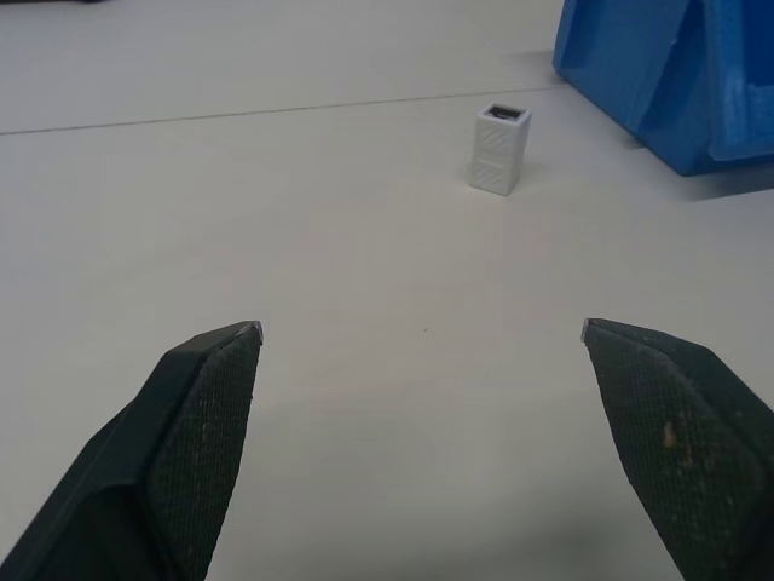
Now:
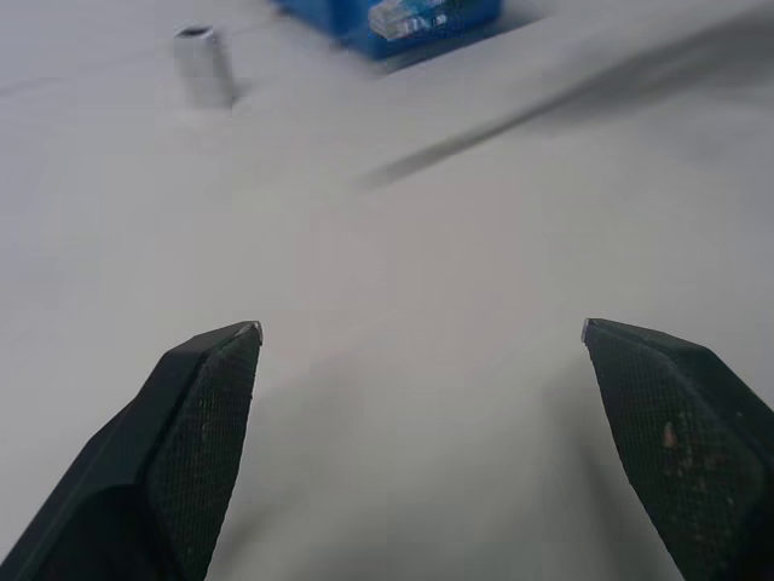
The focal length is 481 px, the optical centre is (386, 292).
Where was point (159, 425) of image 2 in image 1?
on the gripper
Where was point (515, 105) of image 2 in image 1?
out of view
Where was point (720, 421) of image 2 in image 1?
on the gripper
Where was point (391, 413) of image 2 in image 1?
out of view
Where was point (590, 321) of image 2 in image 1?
on the gripper
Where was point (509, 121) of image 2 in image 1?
out of view
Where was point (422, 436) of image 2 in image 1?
out of view
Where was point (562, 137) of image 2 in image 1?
out of view
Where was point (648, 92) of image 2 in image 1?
out of view
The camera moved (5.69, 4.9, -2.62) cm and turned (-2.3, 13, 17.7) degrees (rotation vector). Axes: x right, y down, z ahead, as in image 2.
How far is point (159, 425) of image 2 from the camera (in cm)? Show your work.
In image 1: it moves with the camera, so can't triangulate
Estimated depth: about 6.2 cm
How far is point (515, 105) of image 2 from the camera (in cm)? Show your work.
In image 1: out of view, so can't triangulate
Estimated depth: about 22.1 cm
